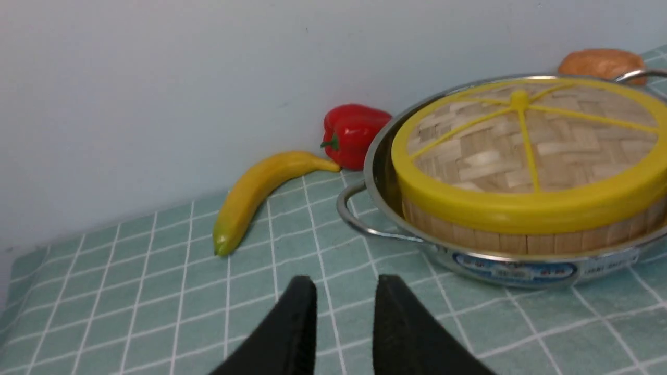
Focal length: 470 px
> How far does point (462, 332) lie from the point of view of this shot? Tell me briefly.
Around 350 millimeters.
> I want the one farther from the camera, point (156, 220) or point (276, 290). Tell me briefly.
Point (156, 220) is the farther one.
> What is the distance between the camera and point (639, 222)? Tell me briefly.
It's 312 millimeters away.
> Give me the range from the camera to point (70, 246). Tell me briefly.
Close to 569 millimeters.
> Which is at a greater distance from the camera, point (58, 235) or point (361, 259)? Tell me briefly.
It would be point (58, 235).
